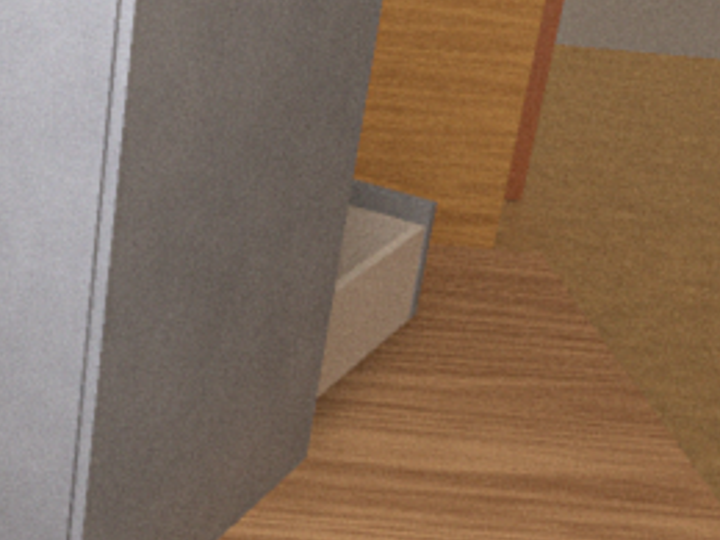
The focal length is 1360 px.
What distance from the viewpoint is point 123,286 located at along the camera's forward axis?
629 millimetres

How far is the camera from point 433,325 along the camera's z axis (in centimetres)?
118.5

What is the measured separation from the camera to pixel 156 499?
0.736 metres

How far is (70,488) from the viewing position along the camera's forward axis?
2.148ft

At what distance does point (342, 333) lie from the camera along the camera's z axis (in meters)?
1.010

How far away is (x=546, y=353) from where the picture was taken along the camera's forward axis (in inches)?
46.12
